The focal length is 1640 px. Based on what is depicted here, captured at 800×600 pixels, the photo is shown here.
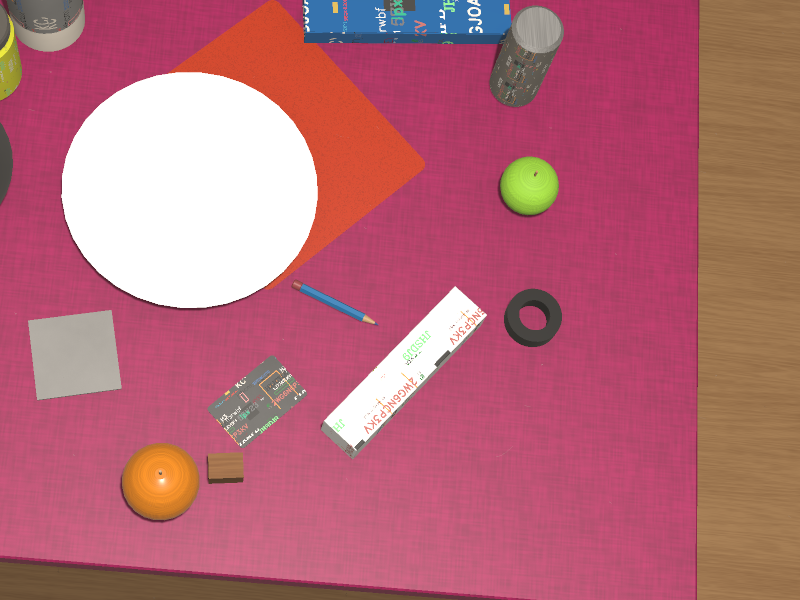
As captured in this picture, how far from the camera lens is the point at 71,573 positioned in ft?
7.429

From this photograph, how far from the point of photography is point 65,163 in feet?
5.411

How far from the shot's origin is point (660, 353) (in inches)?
66.46

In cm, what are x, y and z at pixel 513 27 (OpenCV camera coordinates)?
(11.3, -27.1, 163.7)

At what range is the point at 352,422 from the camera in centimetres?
158.5

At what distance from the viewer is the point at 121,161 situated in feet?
5.493

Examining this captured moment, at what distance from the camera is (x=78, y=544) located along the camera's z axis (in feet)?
5.097

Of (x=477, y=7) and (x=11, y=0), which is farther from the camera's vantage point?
(x=477, y=7)

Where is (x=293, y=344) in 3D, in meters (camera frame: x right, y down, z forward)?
(-0.106, 0.044, 1.642)

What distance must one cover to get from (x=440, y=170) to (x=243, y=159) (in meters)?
0.206

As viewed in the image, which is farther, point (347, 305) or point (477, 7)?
point (477, 7)

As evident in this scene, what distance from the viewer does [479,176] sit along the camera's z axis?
1.725m

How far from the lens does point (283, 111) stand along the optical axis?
5.568 feet

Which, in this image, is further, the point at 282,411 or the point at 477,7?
the point at 477,7

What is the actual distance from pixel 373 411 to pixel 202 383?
17.3 cm

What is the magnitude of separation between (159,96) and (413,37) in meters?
0.278

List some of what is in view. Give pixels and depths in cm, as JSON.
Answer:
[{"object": "can", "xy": [526, 55], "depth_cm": 164.2}, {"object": "plate", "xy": [189, 190], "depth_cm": 167.5}]

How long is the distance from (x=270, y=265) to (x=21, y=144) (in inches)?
11.22
